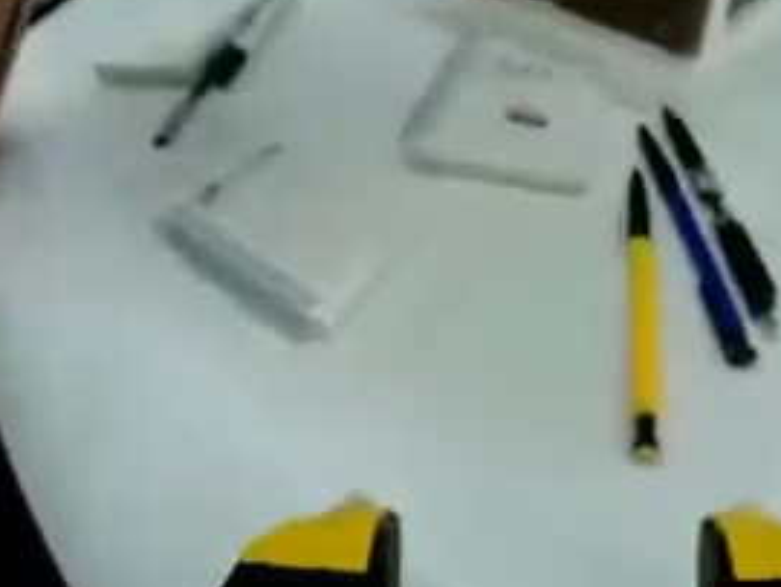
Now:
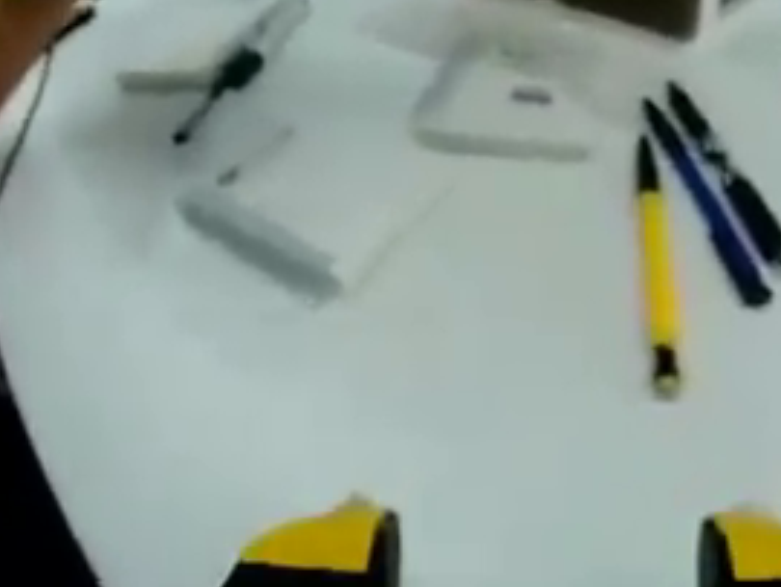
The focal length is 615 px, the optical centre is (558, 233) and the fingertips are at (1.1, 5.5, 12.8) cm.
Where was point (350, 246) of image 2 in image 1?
[334, 282]
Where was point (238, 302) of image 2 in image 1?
[218, 333]
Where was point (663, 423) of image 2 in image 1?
[644, 485]
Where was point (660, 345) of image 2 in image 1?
[642, 413]
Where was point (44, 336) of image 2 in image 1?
[22, 357]
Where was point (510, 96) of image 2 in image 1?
[504, 117]
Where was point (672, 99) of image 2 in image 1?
[668, 128]
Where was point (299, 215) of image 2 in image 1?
[282, 245]
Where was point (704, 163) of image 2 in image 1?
[697, 203]
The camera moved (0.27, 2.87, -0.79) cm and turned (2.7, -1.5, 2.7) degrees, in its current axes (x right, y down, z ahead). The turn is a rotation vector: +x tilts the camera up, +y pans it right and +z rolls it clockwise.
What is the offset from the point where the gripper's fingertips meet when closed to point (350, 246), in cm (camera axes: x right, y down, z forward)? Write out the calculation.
Match in image 1: (334, 282)
Lens distortion: small
With the camera's turn undone = (334, 282) rotated by (-2.7, 1.5, -2.7) degrees = (354, 321)
Parallax in y = 321 − 246 = 75 px
Pixels from centre = 321 − 233 = 88 px
Depth = (focal length × move down − pixels from centre × move ahead) ÷ parallax = (615 × 2.87 − 88 × (-0.79)) ÷ 75 = (1765.05 − (-69.52)) ÷ 75 = 1834.57 ÷ 75 = 24.5 cm
Right of the camera ≈ -8.6 cm
Down from the camera ≈ 0.5 cm
Offset = (right, down, depth) − fingertips = (-8.6, 0.5, 24.5) − (1.1, 5.5, 12.8) = (-9.7, -5.0, 11.7) cm
Between the fingers? no
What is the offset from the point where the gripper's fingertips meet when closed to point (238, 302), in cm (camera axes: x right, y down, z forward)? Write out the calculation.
Match in image 1: (218, 333)
Lens distortion: too large to triangulate
Depth by eye ≈ 22.2 cm
Right of the camera ≈ -12.8 cm
Down from the camera ≈ 2.8 cm
Offset = (right, down, depth) − fingertips = (-12.8, 2.8, 22.2) − (1.1, 5.5, 12.8) = (-13.9, -2.7, 9.4) cm
Between the fingers? no
